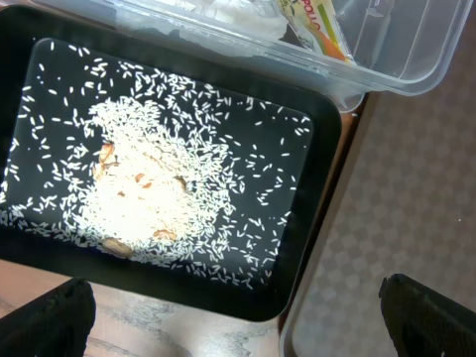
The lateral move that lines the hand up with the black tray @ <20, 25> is sixteen centimetres to the left.
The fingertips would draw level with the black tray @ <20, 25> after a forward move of twenty centimetres.
